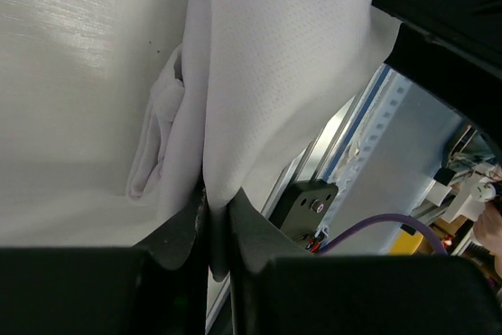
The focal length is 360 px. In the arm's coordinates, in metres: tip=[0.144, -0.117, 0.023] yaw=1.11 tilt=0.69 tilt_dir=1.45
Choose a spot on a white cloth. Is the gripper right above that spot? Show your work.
White cloth: at (286, 39)
Spot straight below the gripper: (187, 159)
Gap right in the picture ≈ 0.013 m
Gap up in the picture ≈ 0.067 m
Picture right, in the arm's axes = (cos(yaw), sin(yaw)) = (cos(1.11), sin(1.11)) = (0.445, 0.896)
Picture up, in the arm's axes = (-sin(yaw), cos(yaw)) = (-0.896, 0.445)
Move = gap right * picture right + gap up * picture up = 0.013 * (0.445, 0.896) + 0.067 * (-0.896, 0.445) = (-0.054, 0.041) m
Goal = tip + move = (0.144, -0.117) + (-0.054, 0.041) = (0.090, -0.076) m
Distance to move = sqrt((-0.054)^2 + 0.041^2) = 0.068 m
Lined up (within 0.02 m)? 0.068 >= 0.02, so no
